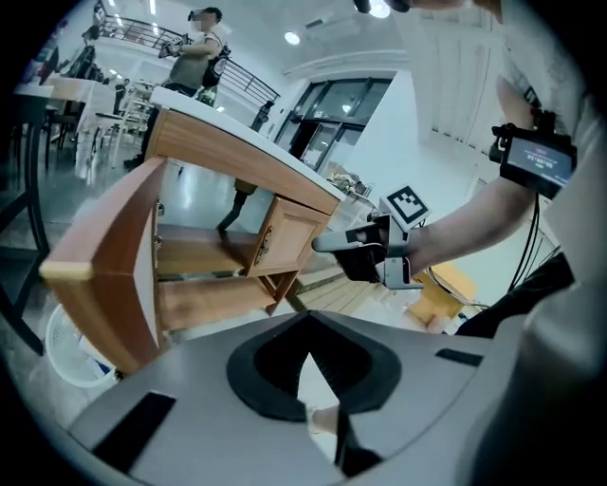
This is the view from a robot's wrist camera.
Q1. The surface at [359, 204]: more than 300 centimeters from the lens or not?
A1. no

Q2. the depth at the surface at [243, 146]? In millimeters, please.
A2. I'd say 233 millimeters.

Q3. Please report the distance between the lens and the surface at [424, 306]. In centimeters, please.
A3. About 172.2 centimeters.

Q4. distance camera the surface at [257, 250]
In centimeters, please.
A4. The camera is 42.0 centimeters from the surface at [257, 250].

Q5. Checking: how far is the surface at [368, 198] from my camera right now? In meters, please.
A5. Its depth is about 1.981 meters.

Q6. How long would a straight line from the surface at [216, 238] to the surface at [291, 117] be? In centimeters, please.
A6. Around 559.9 centimeters.

